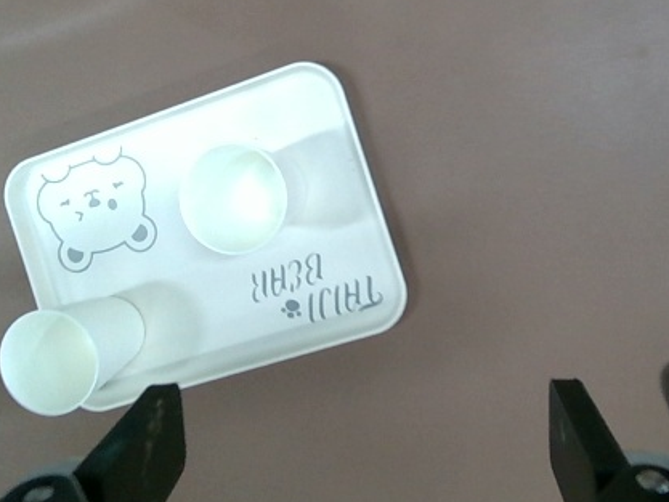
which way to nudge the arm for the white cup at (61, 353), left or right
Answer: Left
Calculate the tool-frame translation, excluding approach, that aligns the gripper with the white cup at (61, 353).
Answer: Left by 0.233 m / down by 0.107 m
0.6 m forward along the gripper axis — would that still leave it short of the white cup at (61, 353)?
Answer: No
